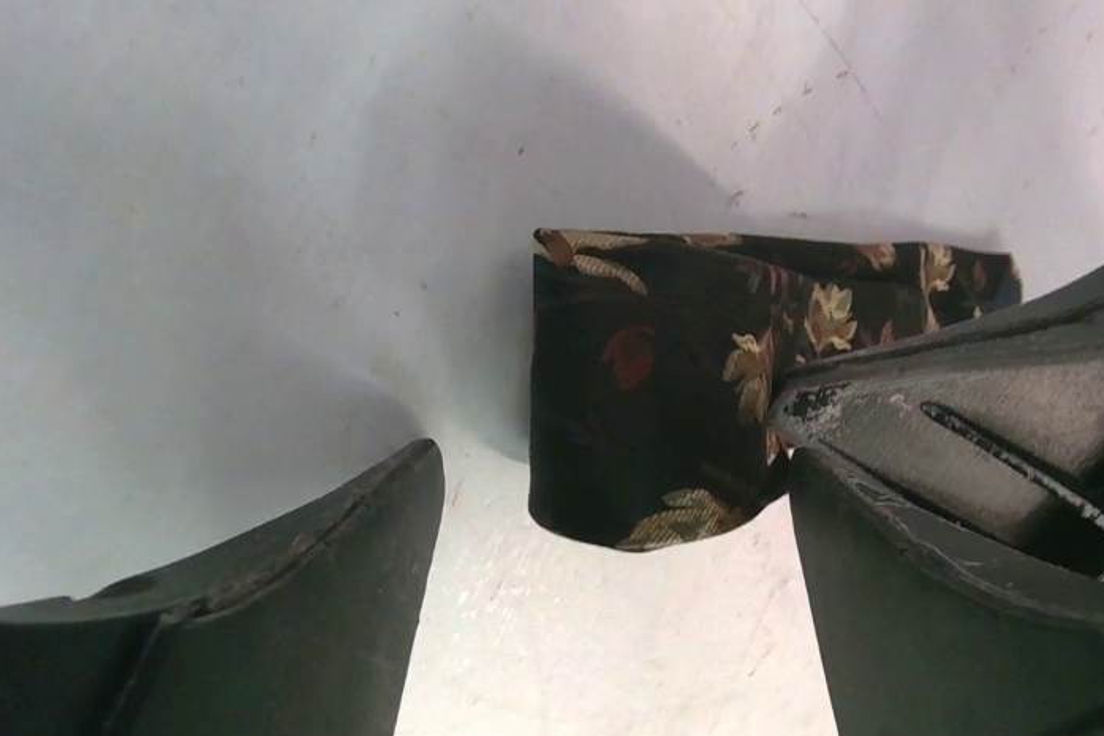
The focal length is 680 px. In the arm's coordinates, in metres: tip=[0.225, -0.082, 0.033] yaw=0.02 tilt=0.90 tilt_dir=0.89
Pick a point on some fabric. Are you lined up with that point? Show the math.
Fabric: pixel (679, 317)
Spot straight below the gripper: (610, 462)
Error right in the picture ≈ 0.001 m
Error up in the picture ≈ 0.034 m
Picture right, in the arm's axes = (cos(yaw), sin(yaw)) = (cos(0.02), sin(0.02)) = (1.000, 0.020)
Picture up, in the arm's axes = (-sin(yaw), cos(yaw)) = (-0.020, 1.000)
Move = error right · picture right + error up · picture up = 0.001 · (1.000, 0.020) + 0.034 · (-0.020, 1.000) = (0.000, 0.034) m
New position = tip + move = (0.225, -0.082) + (0.000, 0.034) = (0.225, -0.048) m
Distance to move = √(0.000² + 0.034²) = 0.034 m
Lined up (within 0.02 m)? 0.034 ≥ 0.02, so no
